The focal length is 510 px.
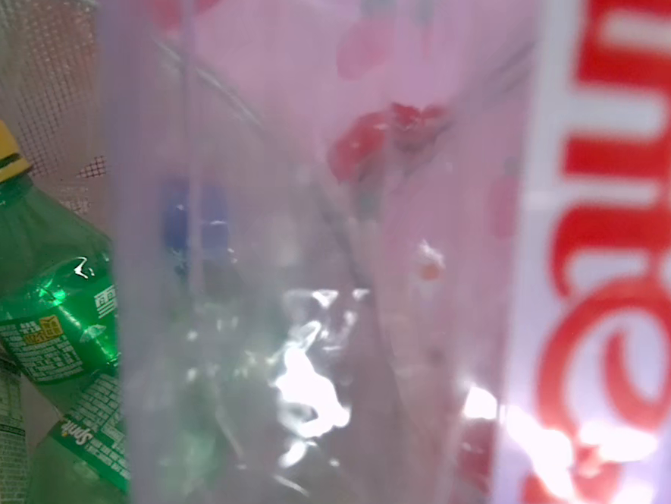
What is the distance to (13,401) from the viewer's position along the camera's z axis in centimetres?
21.9

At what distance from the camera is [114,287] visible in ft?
0.760

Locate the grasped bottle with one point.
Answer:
(366, 344)

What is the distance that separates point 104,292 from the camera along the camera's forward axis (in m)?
0.227

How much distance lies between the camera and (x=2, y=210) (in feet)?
0.726

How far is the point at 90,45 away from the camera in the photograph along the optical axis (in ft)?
0.831

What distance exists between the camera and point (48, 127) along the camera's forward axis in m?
0.269
